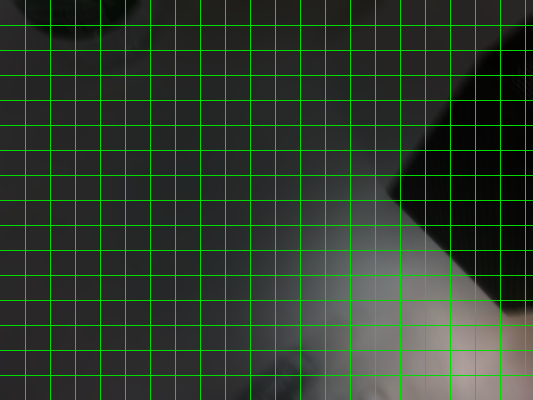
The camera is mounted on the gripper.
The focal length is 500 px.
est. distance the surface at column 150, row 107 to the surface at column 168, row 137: 1.8 cm
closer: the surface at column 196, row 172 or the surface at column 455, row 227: the surface at column 455, row 227
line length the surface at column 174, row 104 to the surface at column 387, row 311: 13.2 cm
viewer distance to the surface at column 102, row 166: 22.8 cm
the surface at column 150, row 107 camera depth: 23.5 cm
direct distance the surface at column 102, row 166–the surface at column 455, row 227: 15.2 cm
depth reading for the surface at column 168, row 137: 23.1 cm
